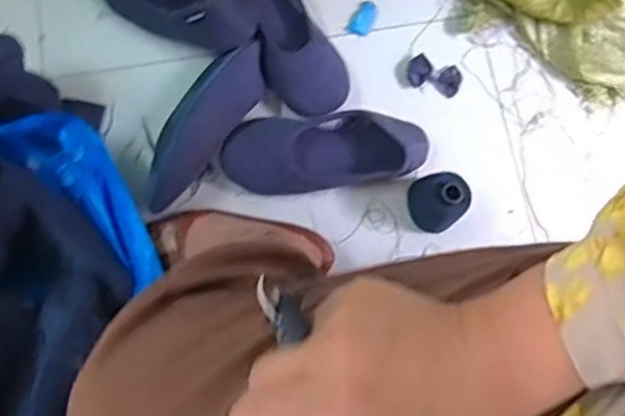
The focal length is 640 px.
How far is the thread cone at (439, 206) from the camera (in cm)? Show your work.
Opposite edges: (407, 200), (471, 200)
Physical size across the line of sight ≈ 7.7 cm
Size in pixels = 471 - 407 = 64 px
Depth = focal length * physical size / size in pixels = 640 * 7.7 / 64 = 77.0 cm
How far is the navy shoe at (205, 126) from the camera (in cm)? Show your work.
Opposite edges: (260, 51), (145, 197)
Physical size across the line of sight ≈ 24.2 cm
Size in pixels = sqrt((260 - 145)^2 + (197 - 51)^2) = 186 px
Depth = focal length * physical size / size in pixels = 640 * 24.2 / 186 = 83.3 cm
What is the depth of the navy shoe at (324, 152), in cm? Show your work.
Opposite edges: (219, 161), (428, 143)
Physical size across the line of sight ≈ 25.8 cm
Size in pixels = sqrt((428 - 219)^2 + (161 - 143)^2) = 210 px
Depth = focal length * physical size / size in pixels = 640 * 25.8 / 210 = 78.6 cm
